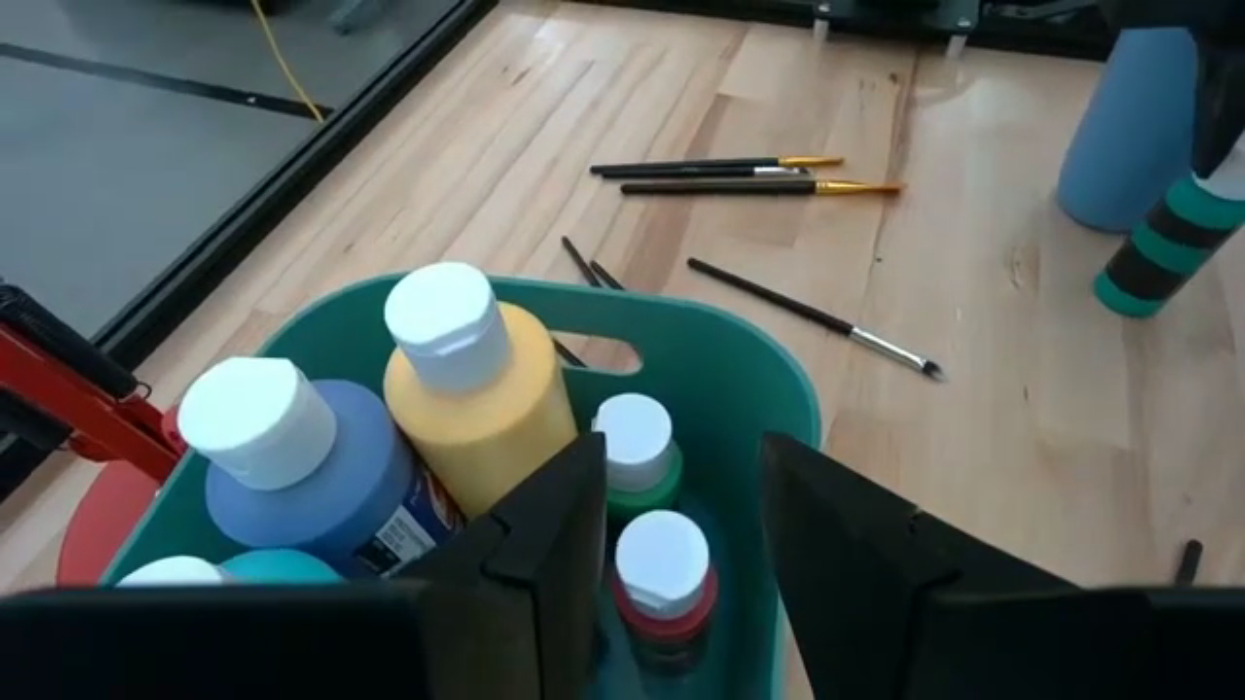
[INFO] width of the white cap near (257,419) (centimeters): 3.3
